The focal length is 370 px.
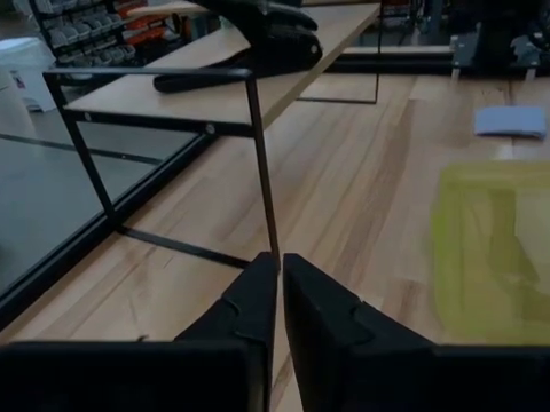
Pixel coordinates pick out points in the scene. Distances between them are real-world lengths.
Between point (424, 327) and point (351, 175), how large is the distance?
8.64 inches

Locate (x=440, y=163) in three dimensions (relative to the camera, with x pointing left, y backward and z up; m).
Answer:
(-0.199, -0.461, 0.052)

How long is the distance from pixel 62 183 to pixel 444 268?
2079mm

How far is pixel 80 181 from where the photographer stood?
193.2 cm

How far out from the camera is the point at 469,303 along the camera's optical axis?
300 mm

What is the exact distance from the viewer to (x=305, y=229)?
39.1 centimetres

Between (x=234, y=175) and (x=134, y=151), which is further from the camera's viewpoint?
(x=134, y=151)

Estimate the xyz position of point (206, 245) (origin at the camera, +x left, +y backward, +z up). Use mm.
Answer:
(72, -385, -41)

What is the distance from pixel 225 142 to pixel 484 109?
376mm

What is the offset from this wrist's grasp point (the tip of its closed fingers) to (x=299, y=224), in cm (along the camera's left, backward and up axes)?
(-2.3, -28.9, 0.0)

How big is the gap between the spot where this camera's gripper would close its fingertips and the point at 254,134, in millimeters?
159

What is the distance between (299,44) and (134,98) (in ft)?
0.49

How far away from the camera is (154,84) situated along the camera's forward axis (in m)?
0.32

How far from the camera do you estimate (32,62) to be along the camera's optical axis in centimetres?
257.8

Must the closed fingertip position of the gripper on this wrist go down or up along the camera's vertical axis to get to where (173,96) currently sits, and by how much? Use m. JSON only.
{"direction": "up", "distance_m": 0.113}

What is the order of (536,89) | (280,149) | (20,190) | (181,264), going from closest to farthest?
(181,264)
(280,149)
(536,89)
(20,190)

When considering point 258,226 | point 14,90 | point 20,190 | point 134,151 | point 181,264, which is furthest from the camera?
point 14,90

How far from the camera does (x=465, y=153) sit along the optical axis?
0.47 meters

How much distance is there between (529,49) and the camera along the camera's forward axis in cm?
66.4

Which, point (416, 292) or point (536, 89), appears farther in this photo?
point (536, 89)

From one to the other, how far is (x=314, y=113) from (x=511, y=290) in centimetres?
40.1

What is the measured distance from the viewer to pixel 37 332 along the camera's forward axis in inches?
12.36

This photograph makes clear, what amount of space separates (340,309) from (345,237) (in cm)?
31.0

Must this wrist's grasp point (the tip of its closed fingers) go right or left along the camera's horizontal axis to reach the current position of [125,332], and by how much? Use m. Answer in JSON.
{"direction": "left", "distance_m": 0.130}

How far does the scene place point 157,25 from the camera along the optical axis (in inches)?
129.71

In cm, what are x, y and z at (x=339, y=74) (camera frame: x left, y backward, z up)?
(-12.8, -75.0, 26.1)
